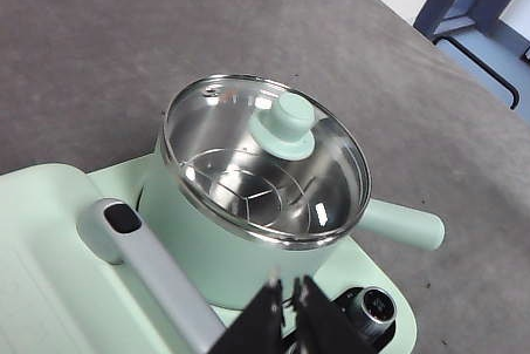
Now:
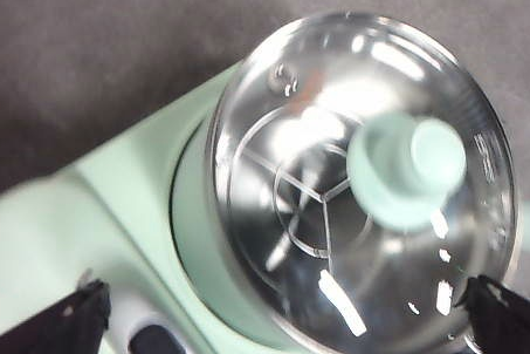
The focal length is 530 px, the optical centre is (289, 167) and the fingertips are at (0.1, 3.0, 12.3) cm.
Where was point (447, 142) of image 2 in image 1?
[303, 104]
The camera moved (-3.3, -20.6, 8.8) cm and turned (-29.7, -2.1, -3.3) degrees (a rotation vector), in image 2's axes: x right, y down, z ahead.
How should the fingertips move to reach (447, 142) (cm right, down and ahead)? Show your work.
Match in image 1: (303, 104)
Lens distortion: small
Corrected for the turn = (303, 104) rotated by (29.7, 2.1, 3.3) degrees = (342, -223)
Shift in y = -223 - 142 = -365 px
Pixels from centre = -223 - 167 = -390 px
Depth = (focal length · move down - pixels from centre · move ahead) / shift = (530 · (-20.6) - (-390) · 8.8) / (-365) = (-10918 - (-3432)) / (-365) = -7486 / (-365) = 20.5 cm
Right of the camera = (x - centre x) · depth / focal length = (447 - 289) · 20.5 / 530 = 6.1 cm
Down from the camera = (y - centre y) · depth / focal length = (142 - 167) · 20.5 / 530 = -1.0 cm
Offset = (right, down, depth) - fingertips = (6.1, -1.0, 20.5) - (0.1, 3.0, 12.3) = (6.0, -4.0, 8.2) cm
Is that point where the fingertips would close? no
